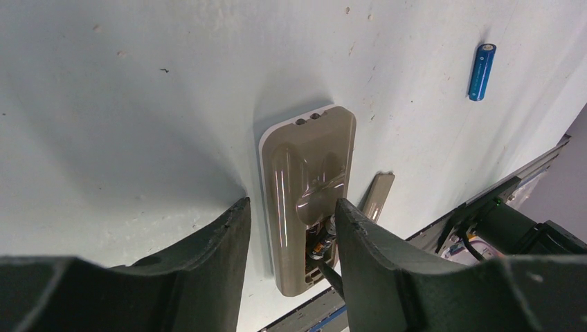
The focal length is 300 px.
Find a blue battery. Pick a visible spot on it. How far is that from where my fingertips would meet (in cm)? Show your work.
Where the fingertips would meet: pixel (292, 204), depth ≈ 14.9 cm
Blue battery: pixel (486, 50), depth ≈ 19.9 cm
Ahead = object depth − fingertip depth = 19.9 − 14.9 = 5.0 cm
Right of the fingertips ≈ 13.0 cm
Down from the fingertips ≈ -9.7 cm
Distance = √(ahead² + right² + down²) = √(5.0² + 13.0² + (-9.7)²) = 17.0 cm
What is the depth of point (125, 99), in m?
0.093
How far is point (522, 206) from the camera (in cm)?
68.7
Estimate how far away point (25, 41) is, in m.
0.073
